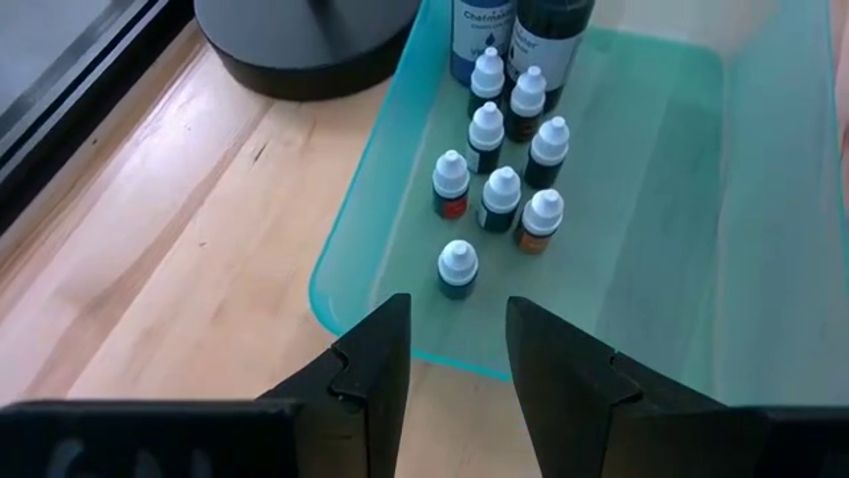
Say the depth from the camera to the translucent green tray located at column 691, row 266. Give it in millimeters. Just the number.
222
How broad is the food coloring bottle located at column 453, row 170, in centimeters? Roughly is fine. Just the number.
2
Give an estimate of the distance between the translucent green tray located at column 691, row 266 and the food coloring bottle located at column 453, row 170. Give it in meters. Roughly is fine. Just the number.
0.14
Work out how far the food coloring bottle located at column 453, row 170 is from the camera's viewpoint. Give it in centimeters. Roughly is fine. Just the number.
20
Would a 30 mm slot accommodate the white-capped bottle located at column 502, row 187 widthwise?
Yes
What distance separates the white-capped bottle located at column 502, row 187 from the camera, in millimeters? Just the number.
201
